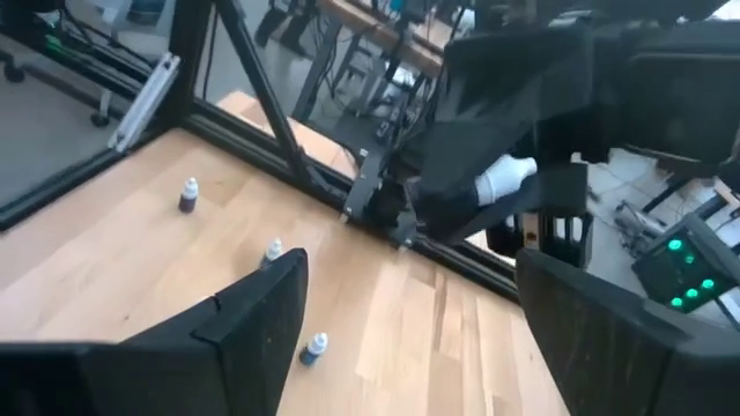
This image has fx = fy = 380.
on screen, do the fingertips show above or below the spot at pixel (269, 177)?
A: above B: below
B
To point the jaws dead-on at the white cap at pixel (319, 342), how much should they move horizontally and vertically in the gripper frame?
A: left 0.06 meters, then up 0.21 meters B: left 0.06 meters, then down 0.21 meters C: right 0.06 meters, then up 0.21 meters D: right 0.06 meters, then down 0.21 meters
B
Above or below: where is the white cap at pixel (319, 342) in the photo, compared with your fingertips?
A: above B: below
B
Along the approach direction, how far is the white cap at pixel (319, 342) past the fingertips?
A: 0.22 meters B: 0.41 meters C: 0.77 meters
A
